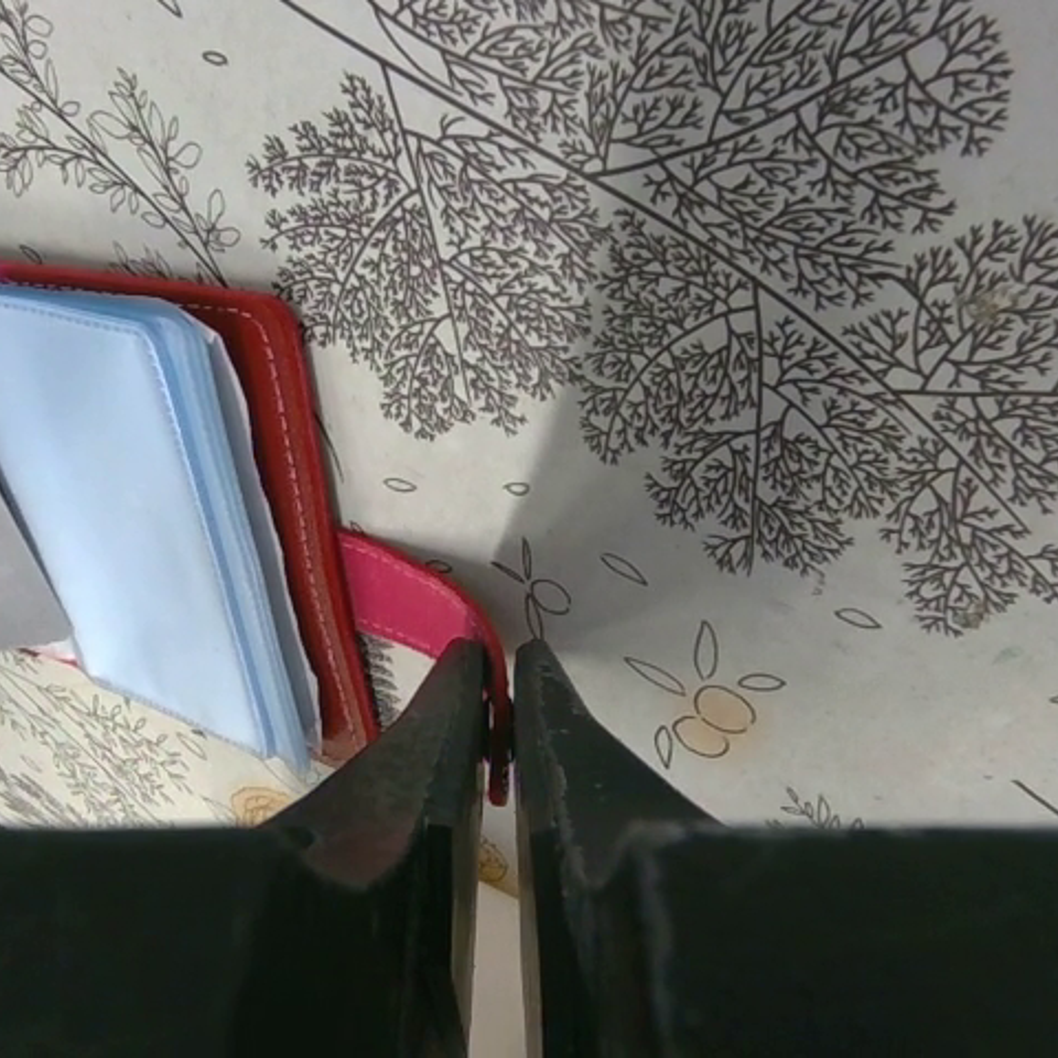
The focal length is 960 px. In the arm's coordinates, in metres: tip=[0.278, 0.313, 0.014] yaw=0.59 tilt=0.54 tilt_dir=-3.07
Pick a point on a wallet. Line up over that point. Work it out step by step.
Wallet: pixel (362, 589)
Where the gripper would land: (525, 624)
Error right in the picture ≈ -0.029 m
Error up in the picture ≈ -0.001 m
Picture right, in the arm's axes = (cos(yaw), sin(yaw)) = (cos(0.59), sin(0.59)) = (0.831, 0.556)
Picture up, in the arm's axes = (-sin(yaw), cos(yaw)) = (-0.556, 0.831)
Move = error right * picture right + error up * picture up = -0.029 * (0.831, 0.556) + (-0.001) * (-0.556, 0.831) = (-0.024, -0.017) m
Target = tip + move = (0.278, 0.313) + (-0.024, -0.017) = (0.254, 0.296) m
Length of the move = sqrt((-0.024)^2 + (-0.017)^2) = 0.029 m
Lined up before the move (within 0.02 m)? 0.029 >= 0.02, so no
